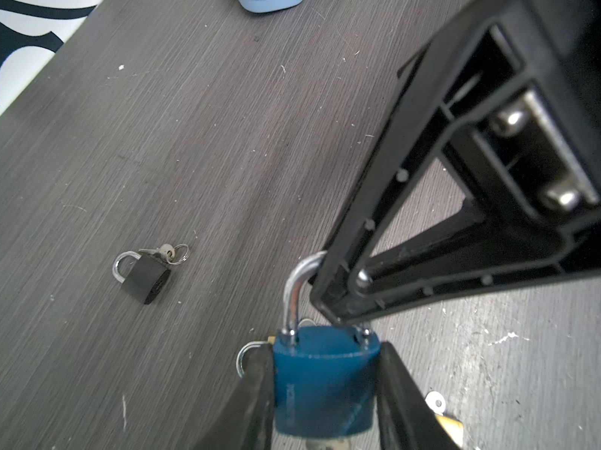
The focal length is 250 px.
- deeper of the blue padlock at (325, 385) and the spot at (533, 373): The spot at (533, 373)
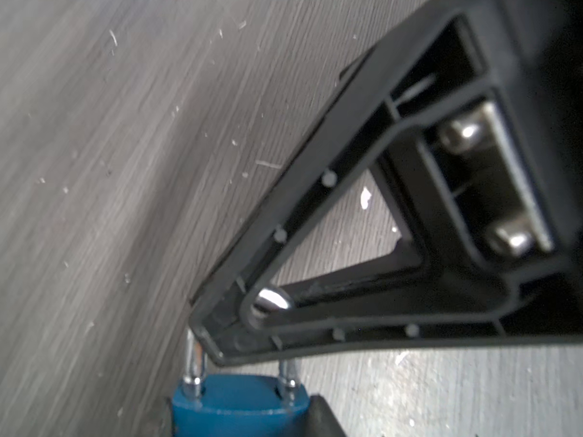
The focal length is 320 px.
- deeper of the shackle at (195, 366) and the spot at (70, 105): The spot at (70, 105)
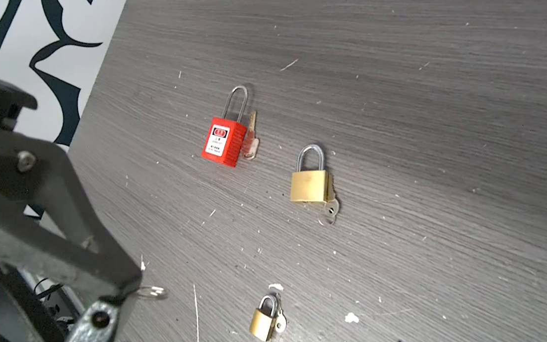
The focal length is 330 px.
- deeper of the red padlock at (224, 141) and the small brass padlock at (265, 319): The red padlock
